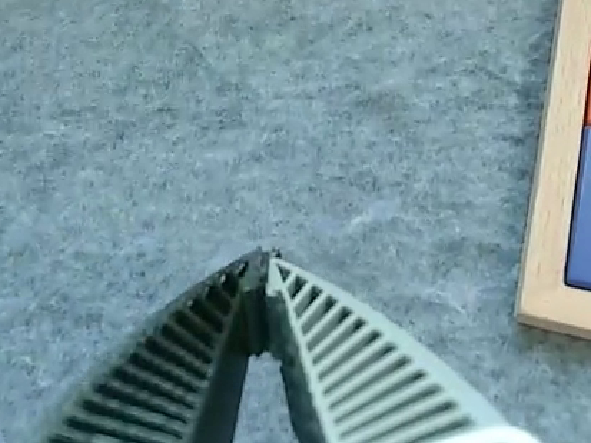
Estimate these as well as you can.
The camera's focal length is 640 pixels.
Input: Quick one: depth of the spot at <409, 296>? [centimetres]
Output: Approximately 17.5 cm
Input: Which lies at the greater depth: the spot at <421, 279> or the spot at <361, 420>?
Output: The spot at <421, 279>
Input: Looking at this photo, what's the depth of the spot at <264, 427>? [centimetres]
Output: Approximately 16.7 cm
